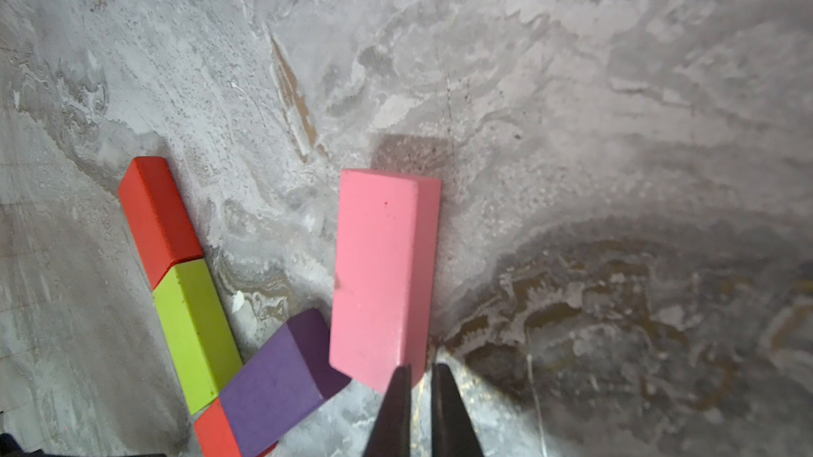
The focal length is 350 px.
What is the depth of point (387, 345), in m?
0.100
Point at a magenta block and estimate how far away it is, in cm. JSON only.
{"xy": [287, 381], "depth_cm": 12.5}
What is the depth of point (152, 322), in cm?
21.1
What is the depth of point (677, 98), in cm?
7.6
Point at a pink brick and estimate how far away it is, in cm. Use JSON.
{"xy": [390, 205], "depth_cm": 9.8}
